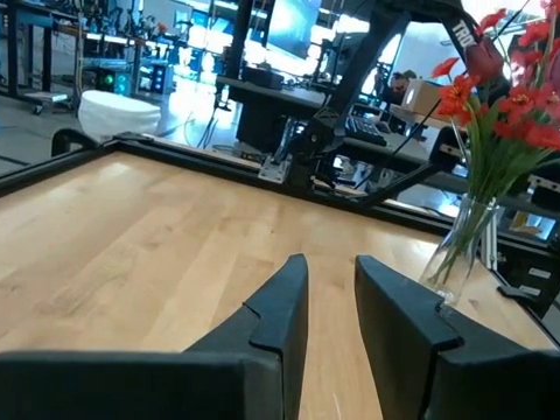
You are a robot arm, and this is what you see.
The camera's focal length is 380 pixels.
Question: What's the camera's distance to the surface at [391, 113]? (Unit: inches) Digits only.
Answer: 107.5

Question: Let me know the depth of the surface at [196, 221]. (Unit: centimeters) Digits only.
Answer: 54.9

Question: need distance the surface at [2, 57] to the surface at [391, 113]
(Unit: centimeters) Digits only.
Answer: 372.8

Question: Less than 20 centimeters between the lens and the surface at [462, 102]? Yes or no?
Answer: No.

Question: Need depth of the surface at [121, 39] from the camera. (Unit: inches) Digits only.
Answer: 175.6

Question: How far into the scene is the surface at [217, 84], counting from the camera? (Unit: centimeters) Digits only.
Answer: 130.4

